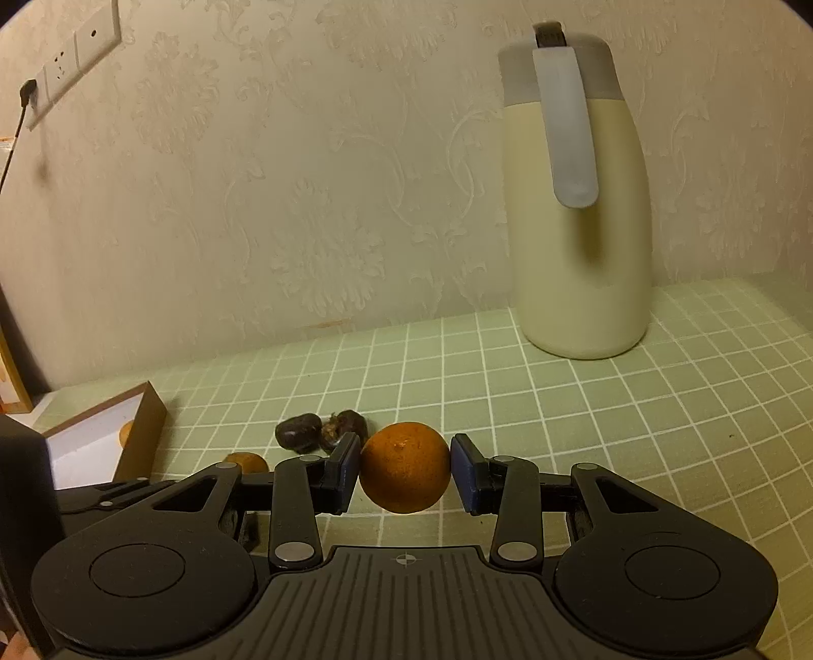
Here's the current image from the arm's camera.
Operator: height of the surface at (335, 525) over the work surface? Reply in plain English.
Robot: Its height is 0 mm.
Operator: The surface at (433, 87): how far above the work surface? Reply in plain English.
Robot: Its height is 247 mm.
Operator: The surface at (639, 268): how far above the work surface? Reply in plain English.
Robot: Its height is 81 mm.
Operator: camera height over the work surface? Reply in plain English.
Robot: It's 207 mm up.
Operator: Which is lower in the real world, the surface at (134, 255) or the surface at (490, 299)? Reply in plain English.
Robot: It's the surface at (490, 299).
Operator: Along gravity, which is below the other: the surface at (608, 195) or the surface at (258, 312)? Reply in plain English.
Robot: It's the surface at (258, 312).
